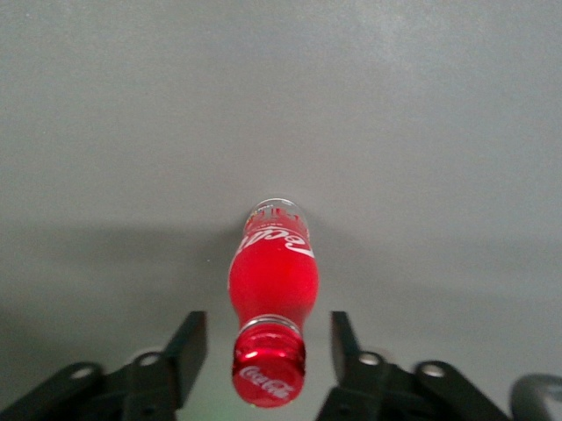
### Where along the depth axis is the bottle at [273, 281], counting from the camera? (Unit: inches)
Its depth is about 6.4 inches.

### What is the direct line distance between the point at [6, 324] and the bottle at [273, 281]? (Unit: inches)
Around 12.0 inches.

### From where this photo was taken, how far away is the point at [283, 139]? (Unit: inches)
Approximately 11.0 inches.

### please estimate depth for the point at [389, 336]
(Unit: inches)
Its depth is about 13.1 inches.

